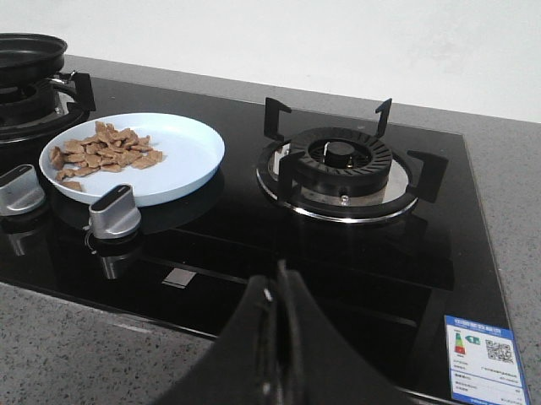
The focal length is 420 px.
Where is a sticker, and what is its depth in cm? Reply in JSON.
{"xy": [485, 375], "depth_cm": 26.7}
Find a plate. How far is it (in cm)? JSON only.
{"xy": [192, 148], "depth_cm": 48.6}
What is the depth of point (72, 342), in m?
0.276
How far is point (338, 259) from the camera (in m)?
0.350
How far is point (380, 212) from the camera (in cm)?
39.3
